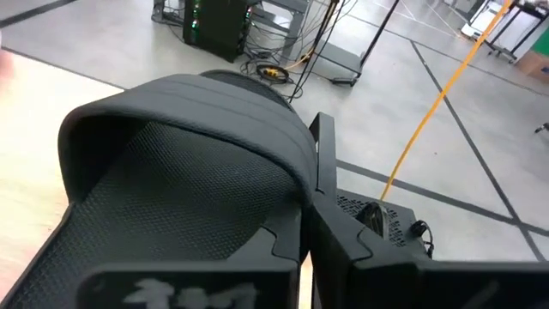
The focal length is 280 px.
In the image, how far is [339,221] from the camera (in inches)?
3.05

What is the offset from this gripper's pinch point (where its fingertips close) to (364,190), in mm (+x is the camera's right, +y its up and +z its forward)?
(528, -195, 1579)

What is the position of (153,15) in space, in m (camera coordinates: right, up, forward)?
(-1.045, 1.202, 2.369)

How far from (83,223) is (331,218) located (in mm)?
104

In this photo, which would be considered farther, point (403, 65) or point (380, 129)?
point (403, 65)

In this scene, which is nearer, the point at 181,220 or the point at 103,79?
the point at 181,220

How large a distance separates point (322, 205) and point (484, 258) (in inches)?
80.59

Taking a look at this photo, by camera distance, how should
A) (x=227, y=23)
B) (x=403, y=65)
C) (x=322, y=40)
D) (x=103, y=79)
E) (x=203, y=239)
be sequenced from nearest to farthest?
1. (x=203, y=239)
2. (x=103, y=79)
3. (x=227, y=23)
4. (x=322, y=40)
5. (x=403, y=65)

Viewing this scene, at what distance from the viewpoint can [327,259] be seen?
74mm

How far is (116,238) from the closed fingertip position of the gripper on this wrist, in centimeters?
7.9

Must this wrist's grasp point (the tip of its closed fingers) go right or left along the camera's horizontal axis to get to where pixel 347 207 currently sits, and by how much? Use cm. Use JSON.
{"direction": "right", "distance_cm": 18.8}

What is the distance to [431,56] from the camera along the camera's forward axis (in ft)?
13.525

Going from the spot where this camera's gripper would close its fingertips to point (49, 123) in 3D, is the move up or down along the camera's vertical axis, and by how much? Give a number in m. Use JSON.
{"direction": "up", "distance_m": 0.037}

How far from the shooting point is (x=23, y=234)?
4.65 inches

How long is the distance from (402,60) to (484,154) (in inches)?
63.51

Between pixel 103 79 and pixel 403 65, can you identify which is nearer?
pixel 103 79

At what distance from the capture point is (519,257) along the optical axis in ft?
5.682

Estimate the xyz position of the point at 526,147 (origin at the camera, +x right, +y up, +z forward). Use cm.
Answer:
(265.5, 9.1, 291.4)

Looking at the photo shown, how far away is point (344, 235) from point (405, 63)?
3.979 meters

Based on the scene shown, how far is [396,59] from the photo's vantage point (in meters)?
3.511

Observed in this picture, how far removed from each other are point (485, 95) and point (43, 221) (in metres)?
4.639

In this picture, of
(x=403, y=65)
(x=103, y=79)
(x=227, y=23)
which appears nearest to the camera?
(x=103, y=79)

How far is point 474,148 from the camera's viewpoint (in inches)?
100.52

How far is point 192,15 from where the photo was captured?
2091 mm

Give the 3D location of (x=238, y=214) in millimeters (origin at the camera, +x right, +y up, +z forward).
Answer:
(-18, -27, 131)

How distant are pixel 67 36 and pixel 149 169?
2335 mm

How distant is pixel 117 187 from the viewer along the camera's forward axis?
126 mm
